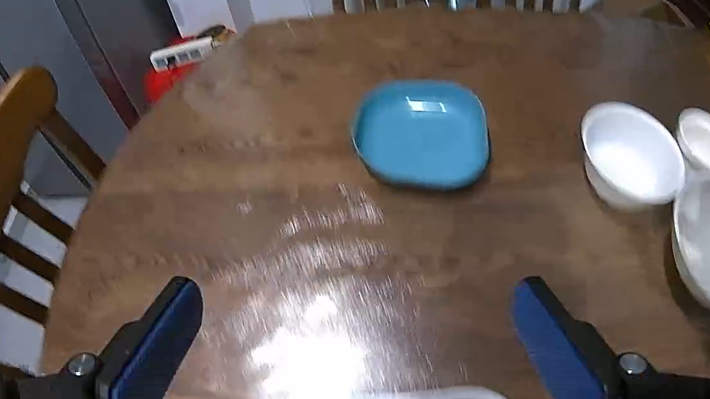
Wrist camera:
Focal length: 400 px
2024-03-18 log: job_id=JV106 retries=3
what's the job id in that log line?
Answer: the job id is JV106.
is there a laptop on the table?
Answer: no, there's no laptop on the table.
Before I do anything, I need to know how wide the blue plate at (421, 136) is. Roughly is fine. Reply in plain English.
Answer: The blue plate at (421, 136) has a width of 5 in.
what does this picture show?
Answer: it shows a shiny brown wooden table with a blue dish and some white bowls on it, seen between two gripper fingers.
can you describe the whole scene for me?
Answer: a brown wooden table fills most of the view, with a square-ish blue dish toward the back and a few white bowls at the right edge. a wooden chair sits at the left, and light reflects brightly off the tabletop. two dark gripper fingers with blue inner pads reach in from the bottom corners.
